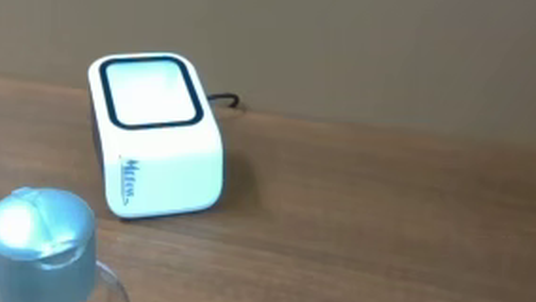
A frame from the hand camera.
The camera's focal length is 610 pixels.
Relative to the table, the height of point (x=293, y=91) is 0.028 m.
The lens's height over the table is 0.262 m.
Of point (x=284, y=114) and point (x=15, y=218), point (x=284, y=114) is lower.
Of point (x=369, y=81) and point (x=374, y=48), point (x=369, y=81) is lower.
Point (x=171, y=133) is 0.062 m above the table.
